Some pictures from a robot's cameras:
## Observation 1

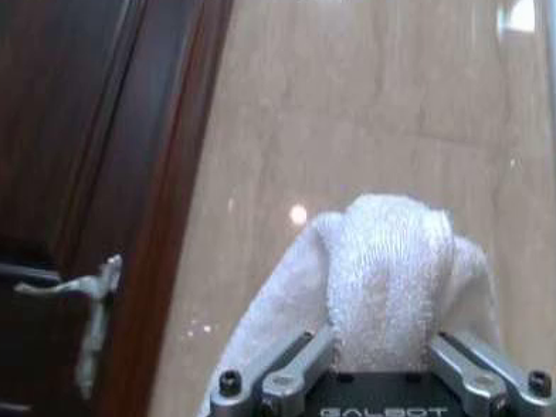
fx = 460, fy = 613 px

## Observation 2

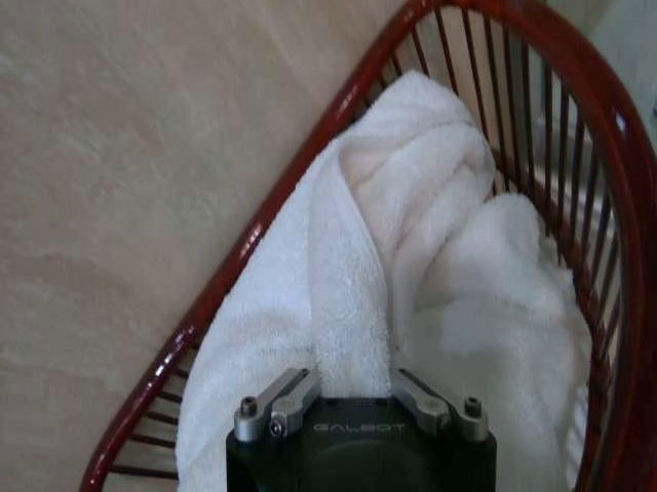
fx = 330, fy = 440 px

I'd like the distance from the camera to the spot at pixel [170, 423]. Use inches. 10.9 inches
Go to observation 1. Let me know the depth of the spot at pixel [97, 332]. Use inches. 27.2 inches
